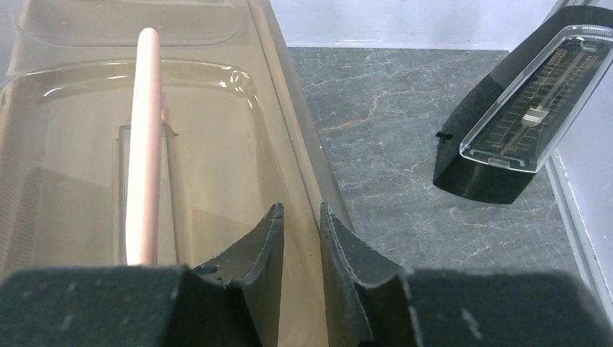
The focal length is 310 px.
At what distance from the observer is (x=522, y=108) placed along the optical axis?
26.6 cm

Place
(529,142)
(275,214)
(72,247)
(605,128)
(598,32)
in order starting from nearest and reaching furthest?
(275,214), (72,247), (598,32), (529,142), (605,128)

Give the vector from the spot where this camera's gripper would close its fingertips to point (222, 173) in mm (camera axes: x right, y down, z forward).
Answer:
(-54, -18, 60)

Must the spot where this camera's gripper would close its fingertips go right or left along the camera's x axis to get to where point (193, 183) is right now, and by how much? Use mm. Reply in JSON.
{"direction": "left", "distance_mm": 73}

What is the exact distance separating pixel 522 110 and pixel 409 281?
0.988 ft

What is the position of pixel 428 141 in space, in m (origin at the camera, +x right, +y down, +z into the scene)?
(0.158, -0.043, 0.399)

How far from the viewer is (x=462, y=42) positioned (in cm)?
46.3

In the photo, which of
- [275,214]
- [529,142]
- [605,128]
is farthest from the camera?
[605,128]

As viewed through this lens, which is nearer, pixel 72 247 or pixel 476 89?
pixel 72 247

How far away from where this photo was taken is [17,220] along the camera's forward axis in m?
0.178

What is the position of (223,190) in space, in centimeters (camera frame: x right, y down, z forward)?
(-5.3, 1.0, 20.5)

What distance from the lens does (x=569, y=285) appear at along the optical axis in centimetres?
3.2

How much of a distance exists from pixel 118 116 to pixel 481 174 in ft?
1.106

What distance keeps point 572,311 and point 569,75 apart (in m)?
0.281

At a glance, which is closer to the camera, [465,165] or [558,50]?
[558,50]

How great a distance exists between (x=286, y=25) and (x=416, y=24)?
0.190 meters

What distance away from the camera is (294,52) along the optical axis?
0.484 m

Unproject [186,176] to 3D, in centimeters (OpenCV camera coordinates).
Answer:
(-7.9, 0.1, 20.9)

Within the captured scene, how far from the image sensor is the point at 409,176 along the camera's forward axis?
37.8cm

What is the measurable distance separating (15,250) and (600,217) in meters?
0.531

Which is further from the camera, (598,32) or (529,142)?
(529,142)

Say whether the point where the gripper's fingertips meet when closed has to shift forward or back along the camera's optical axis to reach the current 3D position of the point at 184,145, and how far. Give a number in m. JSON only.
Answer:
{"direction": "forward", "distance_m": 0.067}

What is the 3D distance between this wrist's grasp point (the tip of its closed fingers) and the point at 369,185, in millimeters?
240

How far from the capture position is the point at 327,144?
40.5cm

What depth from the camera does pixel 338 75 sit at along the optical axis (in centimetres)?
45.6

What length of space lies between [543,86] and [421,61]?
23.6 centimetres

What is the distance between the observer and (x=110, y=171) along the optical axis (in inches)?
7.97
